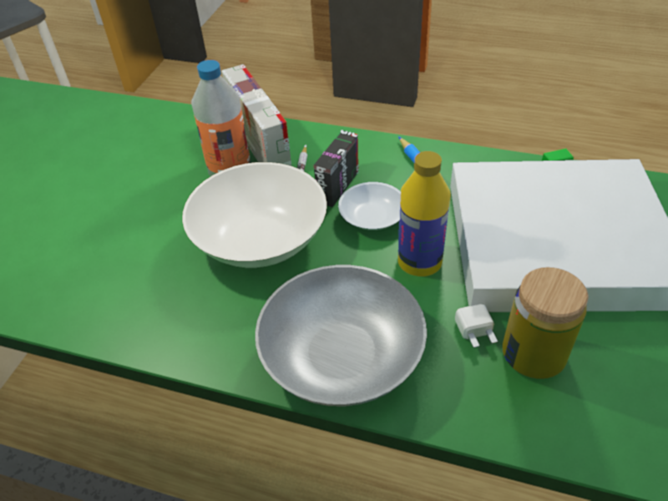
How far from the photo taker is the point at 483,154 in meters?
0.979

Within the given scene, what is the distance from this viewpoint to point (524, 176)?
0.870 metres

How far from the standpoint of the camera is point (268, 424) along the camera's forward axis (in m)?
1.465

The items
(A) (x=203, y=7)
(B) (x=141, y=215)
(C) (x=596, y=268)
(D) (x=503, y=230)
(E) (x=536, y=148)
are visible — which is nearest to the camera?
(C) (x=596, y=268)

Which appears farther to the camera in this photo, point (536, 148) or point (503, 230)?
point (536, 148)

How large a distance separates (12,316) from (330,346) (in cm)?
40.1

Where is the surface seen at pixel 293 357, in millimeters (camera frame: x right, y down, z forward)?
(-46, 122, 729)

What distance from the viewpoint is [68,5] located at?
3000 mm

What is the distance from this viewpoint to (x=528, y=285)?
0.650 meters

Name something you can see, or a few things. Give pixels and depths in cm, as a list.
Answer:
- bowl [255,214]: 90.1 cm
- plug [475,324]: 73.1 cm

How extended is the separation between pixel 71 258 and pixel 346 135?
0.413m

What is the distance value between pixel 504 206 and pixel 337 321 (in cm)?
26.8

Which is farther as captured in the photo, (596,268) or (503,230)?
(503,230)

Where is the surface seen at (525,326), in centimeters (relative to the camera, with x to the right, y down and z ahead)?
(19.5, 7.7, 65.2)

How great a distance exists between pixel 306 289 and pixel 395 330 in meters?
0.118

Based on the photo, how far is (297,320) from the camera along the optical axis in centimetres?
76.0

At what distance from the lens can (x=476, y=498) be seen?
4.356 ft

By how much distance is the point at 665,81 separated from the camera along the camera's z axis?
235.0cm
